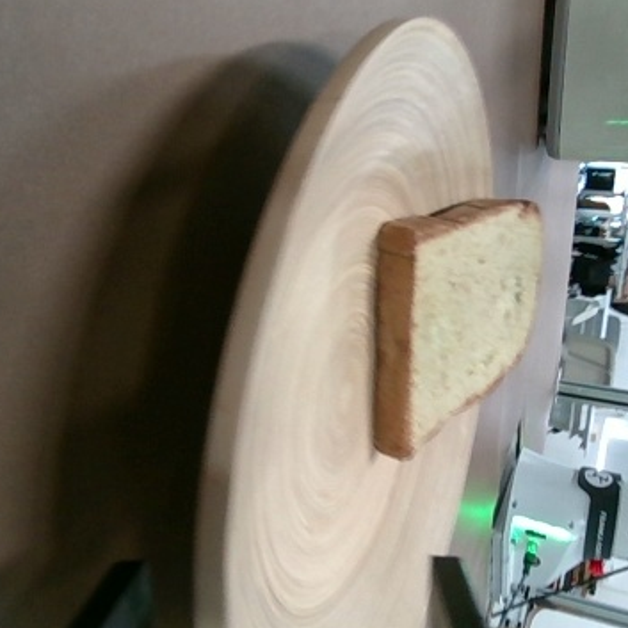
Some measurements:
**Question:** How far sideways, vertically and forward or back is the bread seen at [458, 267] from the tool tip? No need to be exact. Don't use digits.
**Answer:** right: three inches, then up: three inches, then forward: six inches

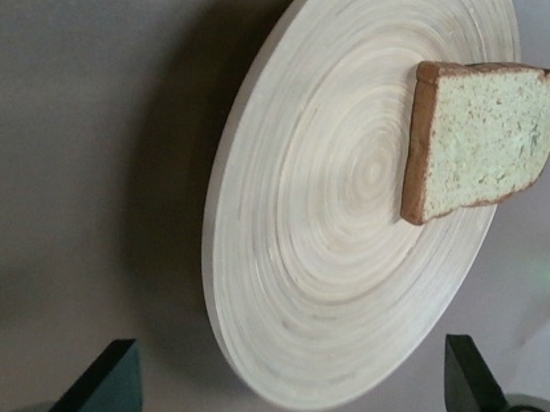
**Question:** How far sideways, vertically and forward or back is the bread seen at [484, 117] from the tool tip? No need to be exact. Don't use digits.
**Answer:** right: five inches, then up: three inches, then forward: eight inches

